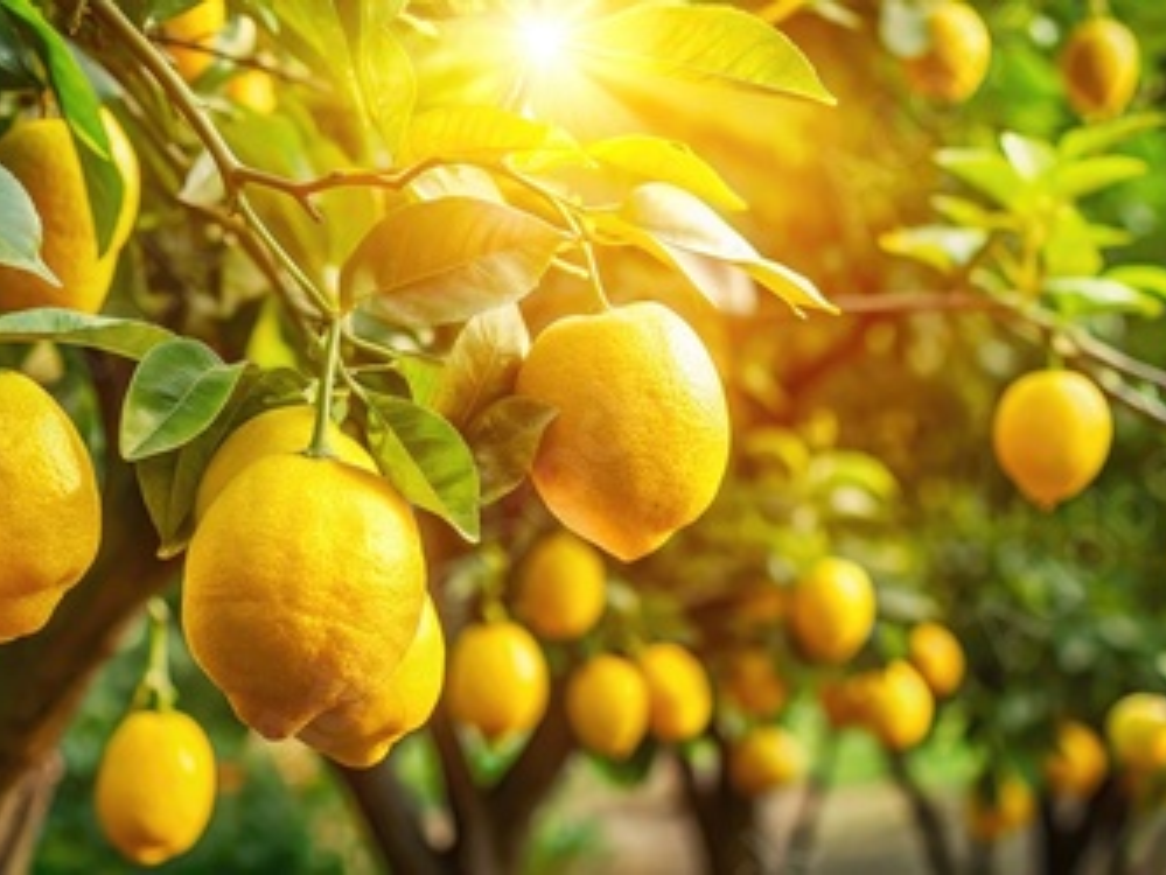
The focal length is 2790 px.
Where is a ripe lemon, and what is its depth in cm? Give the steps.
Position in the image: (302, 589)
Edges: (260, 733), (337, 463)
Size in the image = √((337 - 260)² + (733 - 463)²) = 281 px
True size ≈ 8.2 cm
Depth = focal length × true size / size in the image = 2790 × 8.2 / 281 = 81.4 cm
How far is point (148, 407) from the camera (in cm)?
83.7
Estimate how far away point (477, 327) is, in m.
0.89
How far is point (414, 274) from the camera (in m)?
0.90
